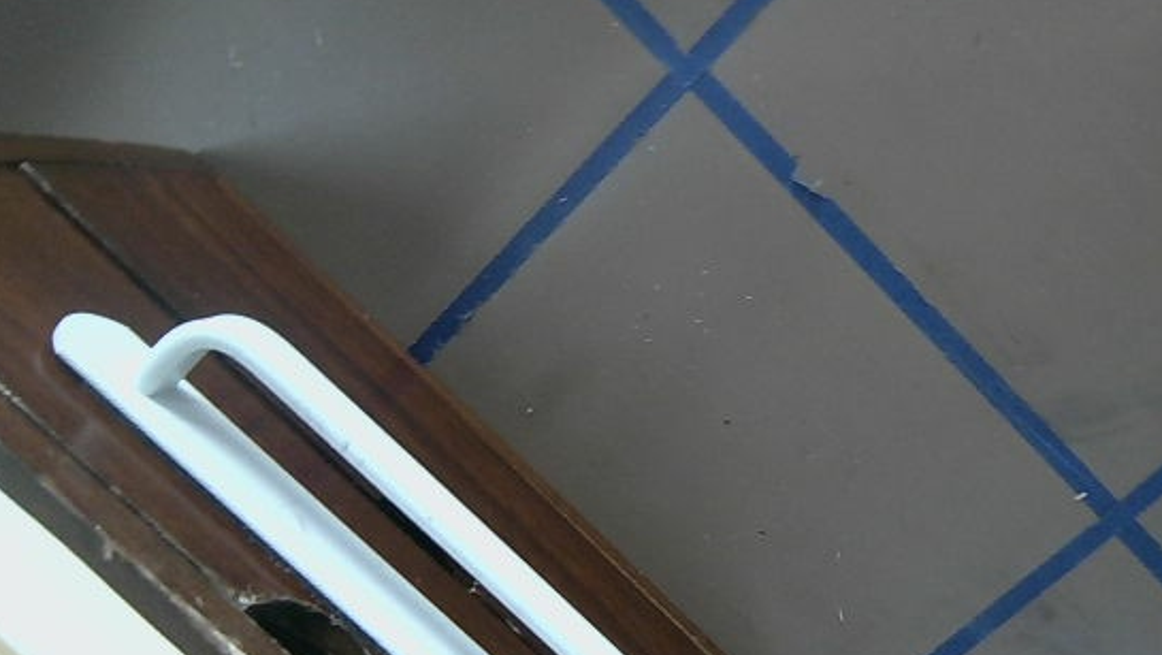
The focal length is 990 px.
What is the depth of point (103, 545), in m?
0.206
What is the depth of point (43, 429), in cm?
21.7
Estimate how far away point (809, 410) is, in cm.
40.0
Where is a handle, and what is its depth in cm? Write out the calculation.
Location: (141, 376)
Endpoints: (344, 614), (451, 495)
Size in the image = √((451 − 344)² + (614 − 495)²) = 160 px
Physical size ≈ 4.0 cm
Depth = focal length × physical size ÷ size in the image = 990 × 4.0 ÷ 160 = 24.8 cm
